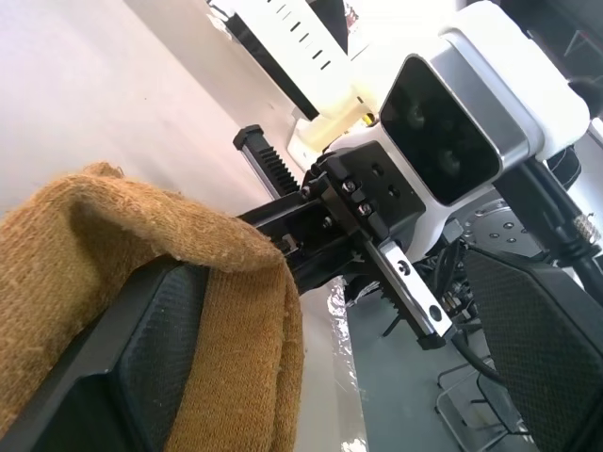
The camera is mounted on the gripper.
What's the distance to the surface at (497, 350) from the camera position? around 8.4 centimeters
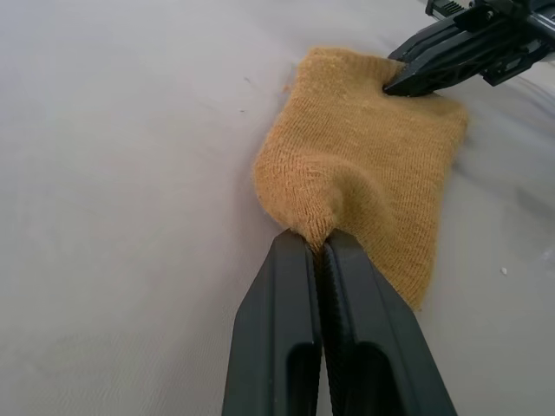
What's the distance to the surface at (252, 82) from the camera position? around 16.9 centimeters
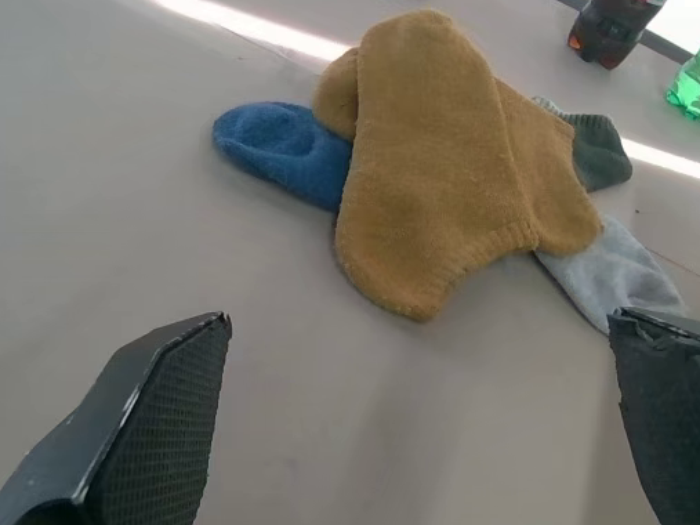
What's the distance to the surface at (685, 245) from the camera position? around 35.3 centimeters
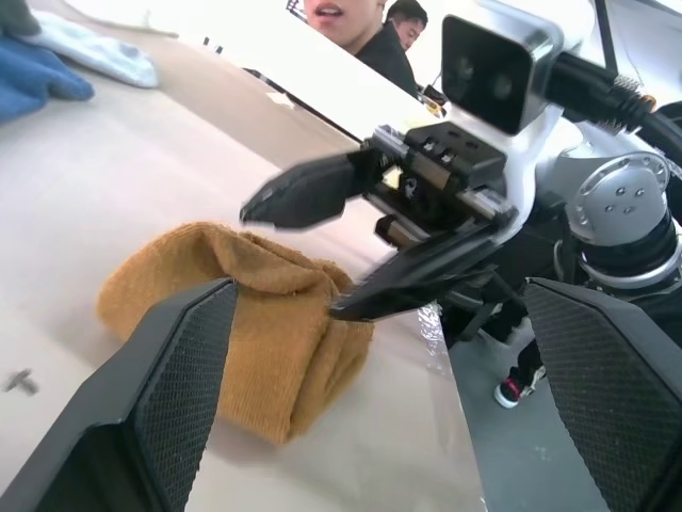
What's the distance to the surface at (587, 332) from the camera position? around 7.9 centimeters
